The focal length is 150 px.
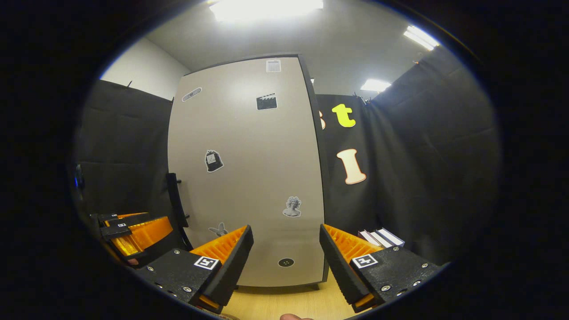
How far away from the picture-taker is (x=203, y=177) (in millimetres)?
283

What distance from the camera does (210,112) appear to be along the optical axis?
0.956 ft

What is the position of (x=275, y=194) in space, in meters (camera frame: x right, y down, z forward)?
(-0.021, 0.075, 0.289)

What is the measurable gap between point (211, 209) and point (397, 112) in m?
1.251

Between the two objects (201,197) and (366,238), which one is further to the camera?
(366,238)

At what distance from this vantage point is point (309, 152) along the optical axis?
299 millimetres

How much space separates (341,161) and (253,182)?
2.738 ft

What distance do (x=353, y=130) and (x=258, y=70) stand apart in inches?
39.97

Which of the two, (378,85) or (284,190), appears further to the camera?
(378,85)

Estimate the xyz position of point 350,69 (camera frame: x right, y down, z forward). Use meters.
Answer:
(1.240, -2.039, 1.929)

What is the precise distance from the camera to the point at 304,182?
29.4 cm

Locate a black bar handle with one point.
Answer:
[177, 206]

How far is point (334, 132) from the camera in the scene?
1083 millimetres

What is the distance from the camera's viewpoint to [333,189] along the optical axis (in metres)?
0.891

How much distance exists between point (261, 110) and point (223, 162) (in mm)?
156

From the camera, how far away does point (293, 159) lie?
296 millimetres

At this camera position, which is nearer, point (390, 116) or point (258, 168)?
point (258, 168)

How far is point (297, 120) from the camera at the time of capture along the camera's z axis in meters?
0.301
